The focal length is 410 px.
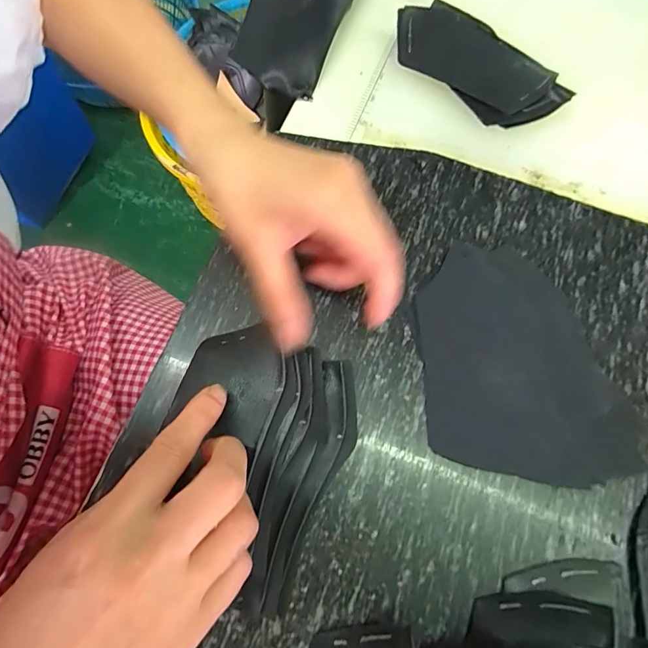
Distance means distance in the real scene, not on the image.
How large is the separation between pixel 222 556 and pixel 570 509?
0.621 feet

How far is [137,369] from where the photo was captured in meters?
0.351

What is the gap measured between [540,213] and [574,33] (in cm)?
24.2

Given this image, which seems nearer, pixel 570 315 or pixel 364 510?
pixel 364 510

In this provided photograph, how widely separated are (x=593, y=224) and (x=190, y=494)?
0.305 metres

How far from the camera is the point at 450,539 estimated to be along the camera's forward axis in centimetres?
22.5

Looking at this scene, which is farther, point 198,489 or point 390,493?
point 390,493

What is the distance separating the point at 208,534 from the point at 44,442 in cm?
22.5

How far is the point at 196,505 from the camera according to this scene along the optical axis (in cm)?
16.3

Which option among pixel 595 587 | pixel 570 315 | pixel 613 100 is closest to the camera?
pixel 595 587

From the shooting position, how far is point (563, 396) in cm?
24.4

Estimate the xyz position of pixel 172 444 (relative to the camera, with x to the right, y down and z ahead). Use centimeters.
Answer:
(-6.8, 5.3, 18.0)

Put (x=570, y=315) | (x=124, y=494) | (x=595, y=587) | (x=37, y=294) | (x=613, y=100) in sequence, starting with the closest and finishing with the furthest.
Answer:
(x=124, y=494) → (x=595, y=587) → (x=570, y=315) → (x=37, y=294) → (x=613, y=100)

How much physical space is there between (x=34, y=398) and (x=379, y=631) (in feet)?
0.963

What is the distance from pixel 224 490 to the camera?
0.548ft

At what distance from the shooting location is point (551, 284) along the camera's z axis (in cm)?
27.3

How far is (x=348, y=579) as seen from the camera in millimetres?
215

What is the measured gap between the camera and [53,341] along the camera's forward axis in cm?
33.4

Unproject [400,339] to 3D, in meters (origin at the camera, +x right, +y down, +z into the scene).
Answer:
(0.047, 0.009, 0.256)

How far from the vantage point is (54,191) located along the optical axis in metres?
1.155

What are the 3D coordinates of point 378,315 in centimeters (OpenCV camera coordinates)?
(3.0, -0.5, 22.7)

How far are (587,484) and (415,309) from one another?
13.4cm

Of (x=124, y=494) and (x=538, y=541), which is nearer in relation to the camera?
(x=124, y=494)
